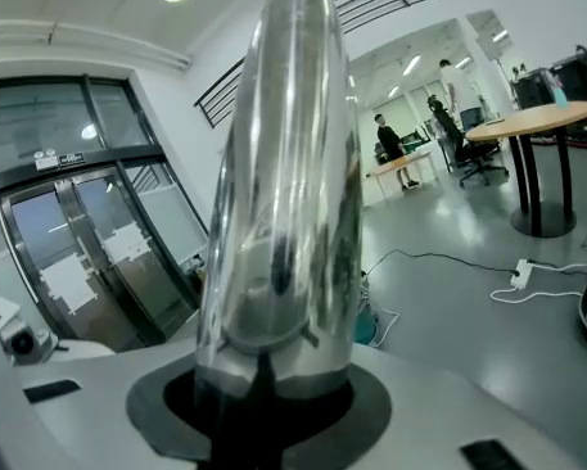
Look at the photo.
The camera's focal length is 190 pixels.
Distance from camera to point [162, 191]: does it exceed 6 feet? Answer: yes
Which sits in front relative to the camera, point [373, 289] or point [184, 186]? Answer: Point [373, 289] is nearer the lens.
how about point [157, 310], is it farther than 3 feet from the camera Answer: yes
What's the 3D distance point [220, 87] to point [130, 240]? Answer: They're about 11.8 feet apart.
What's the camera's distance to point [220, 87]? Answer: The camera is 11.1 feet from point [220, 87].
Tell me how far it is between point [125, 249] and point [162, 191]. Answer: They're about 4.0 feet apart.
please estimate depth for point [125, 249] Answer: Its depth is about 6.3 feet.
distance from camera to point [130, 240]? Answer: I'd estimate 6.6 feet.
